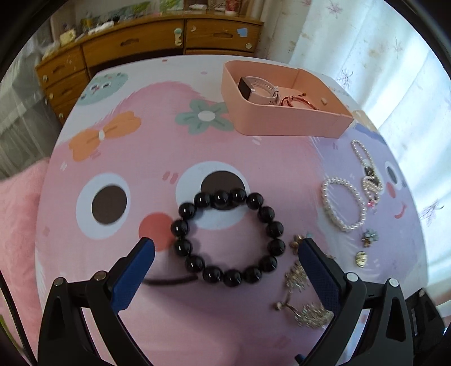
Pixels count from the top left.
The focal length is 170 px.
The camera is 14.4 centimetres above the work surface.
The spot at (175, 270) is 0.0 centimetres above the work surface.
